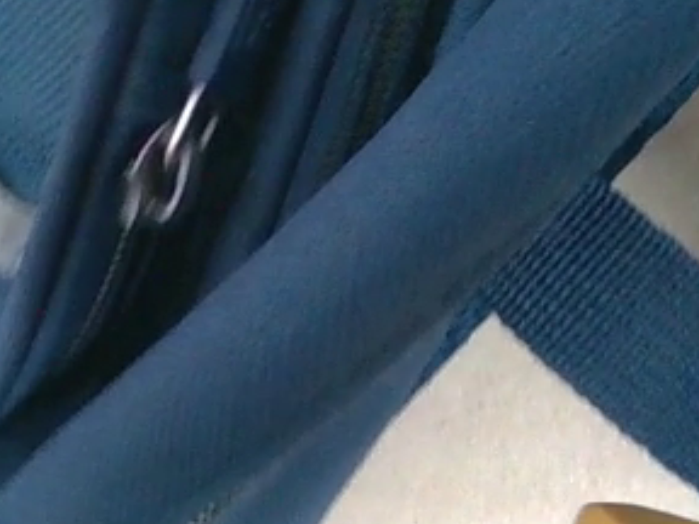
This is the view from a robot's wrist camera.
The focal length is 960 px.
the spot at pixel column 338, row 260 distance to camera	99 mm
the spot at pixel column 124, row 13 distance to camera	117 mm
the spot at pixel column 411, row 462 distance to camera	185 mm
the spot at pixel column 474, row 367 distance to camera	174 mm
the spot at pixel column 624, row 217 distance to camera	141 mm
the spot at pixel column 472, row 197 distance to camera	95 mm
